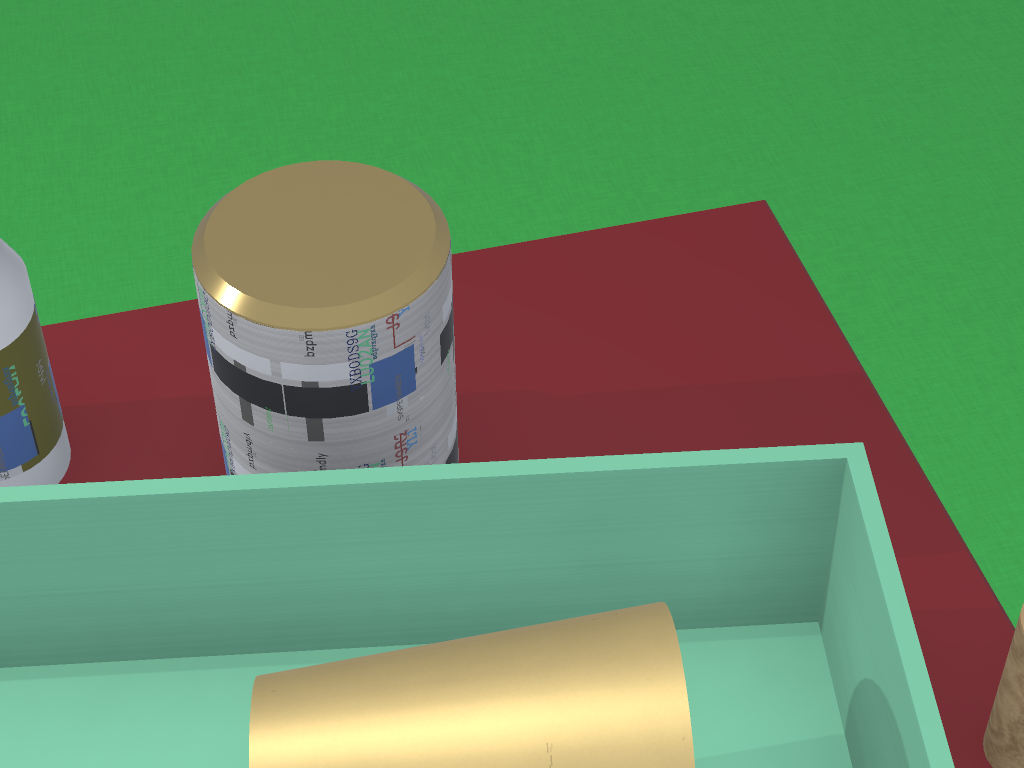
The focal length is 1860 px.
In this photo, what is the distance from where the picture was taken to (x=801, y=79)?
236.8cm

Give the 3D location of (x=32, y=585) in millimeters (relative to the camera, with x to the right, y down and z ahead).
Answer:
(-136, 57, 528)

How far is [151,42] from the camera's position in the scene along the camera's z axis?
2.435 metres

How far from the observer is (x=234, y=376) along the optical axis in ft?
1.748

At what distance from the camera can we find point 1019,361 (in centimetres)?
199.3

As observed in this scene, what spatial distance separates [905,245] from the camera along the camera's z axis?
83.94 inches

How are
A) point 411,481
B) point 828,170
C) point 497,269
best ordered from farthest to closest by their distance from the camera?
point 828,170 > point 497,269 > point 411,481

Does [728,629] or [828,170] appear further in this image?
[828,170]

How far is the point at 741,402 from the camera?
63.6 centimetres

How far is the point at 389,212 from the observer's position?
536mm

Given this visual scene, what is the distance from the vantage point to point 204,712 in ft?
1.776

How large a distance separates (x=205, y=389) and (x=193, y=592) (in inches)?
4.82

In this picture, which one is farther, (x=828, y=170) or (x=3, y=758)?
(x=828, y=170)

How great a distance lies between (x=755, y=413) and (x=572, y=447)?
64 mm

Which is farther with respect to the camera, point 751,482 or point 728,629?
point 728,629

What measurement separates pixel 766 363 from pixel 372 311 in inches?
7.47

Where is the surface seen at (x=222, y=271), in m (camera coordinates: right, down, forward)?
(-0.081, -0.031, 0.518)

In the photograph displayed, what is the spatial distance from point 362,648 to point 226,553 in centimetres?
5.8

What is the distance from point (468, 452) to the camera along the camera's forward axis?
24.40 inches

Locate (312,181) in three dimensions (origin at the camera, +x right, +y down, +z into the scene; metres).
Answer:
(-0.059, -0.059, 0.547)

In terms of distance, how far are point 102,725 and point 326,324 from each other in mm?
137

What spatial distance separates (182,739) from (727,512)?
0.169 m

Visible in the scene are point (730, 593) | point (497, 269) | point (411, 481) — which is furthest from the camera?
point (497, 269)
